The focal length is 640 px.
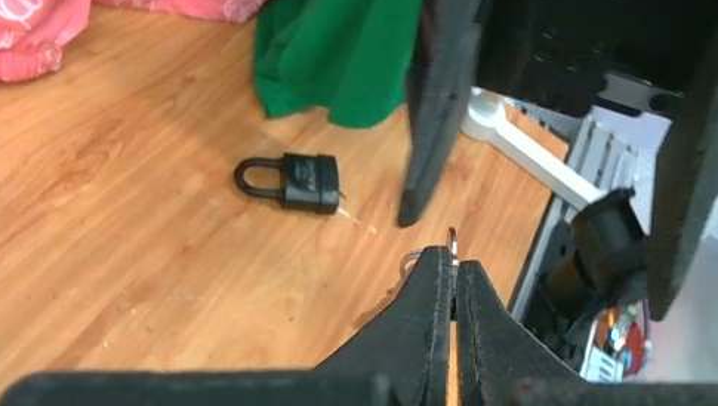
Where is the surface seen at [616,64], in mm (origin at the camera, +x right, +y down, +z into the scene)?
(75, -41, 178)

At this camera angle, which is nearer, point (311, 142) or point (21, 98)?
point (21, 98)

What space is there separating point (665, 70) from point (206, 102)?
501 millimetres

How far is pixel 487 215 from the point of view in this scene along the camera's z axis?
0.67 m

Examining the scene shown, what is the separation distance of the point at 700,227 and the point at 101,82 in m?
0.56

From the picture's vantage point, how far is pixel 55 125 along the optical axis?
0.55 meters

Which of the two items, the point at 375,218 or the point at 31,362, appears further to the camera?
the point at 375,218

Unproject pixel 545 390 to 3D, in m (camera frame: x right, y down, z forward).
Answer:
(0.010, 0.010, 0.033)

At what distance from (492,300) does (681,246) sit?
53 millimetres

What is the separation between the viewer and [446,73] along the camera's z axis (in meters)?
0.14

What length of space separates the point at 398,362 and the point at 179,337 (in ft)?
1.41

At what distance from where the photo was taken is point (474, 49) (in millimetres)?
147

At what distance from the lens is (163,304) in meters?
0.50

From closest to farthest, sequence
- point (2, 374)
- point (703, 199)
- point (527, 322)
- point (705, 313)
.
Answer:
point (703, 199)
point (2, 374)
point (527, 322)
point (705, 313)

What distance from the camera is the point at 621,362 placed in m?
0.61

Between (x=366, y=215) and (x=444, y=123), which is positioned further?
(x=366, y=215)

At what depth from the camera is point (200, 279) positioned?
0.52 m

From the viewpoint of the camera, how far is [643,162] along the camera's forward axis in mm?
820

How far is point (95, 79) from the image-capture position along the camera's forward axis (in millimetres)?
590

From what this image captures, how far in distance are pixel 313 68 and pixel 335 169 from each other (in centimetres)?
9.8

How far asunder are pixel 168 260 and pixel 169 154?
0.10 metres

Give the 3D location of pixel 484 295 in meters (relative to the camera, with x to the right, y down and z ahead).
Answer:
(0.022, 0.016, 0.111)

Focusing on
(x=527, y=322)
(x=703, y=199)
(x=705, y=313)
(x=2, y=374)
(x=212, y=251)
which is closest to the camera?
(x=703, y=199)
